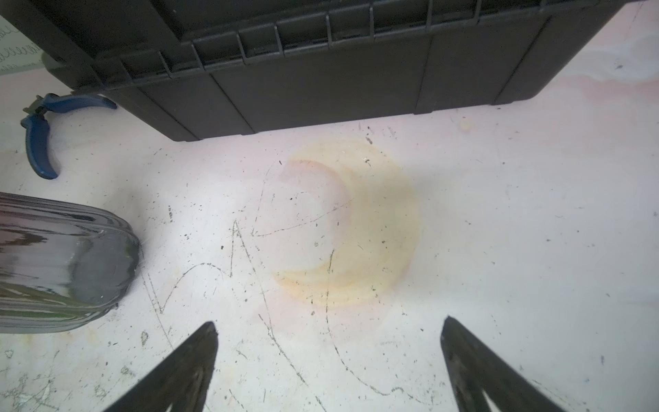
do i go right to grab the purple vase at (54, 264)?
no

lateral/vertical alignment correction for the black toolbox at (320, 71)
Measure in cm.
0.6 left, then 9.2 up

Compute the distance along the gripper's forward axis from the finger tips to the purple vase at (54, 264). Measure in cm. Leave out the unit.
6.9

